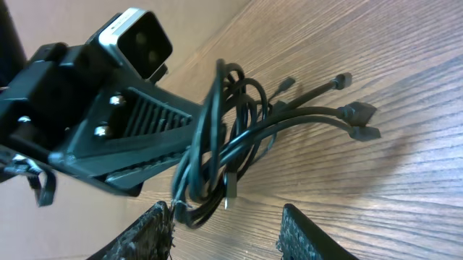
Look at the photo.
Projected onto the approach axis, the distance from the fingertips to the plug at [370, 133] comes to 14.2 cm.
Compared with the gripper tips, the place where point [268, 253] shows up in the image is lower.
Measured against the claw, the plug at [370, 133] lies right.
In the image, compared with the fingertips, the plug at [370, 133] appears higher.
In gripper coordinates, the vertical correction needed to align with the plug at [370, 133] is 3.2 cm down.
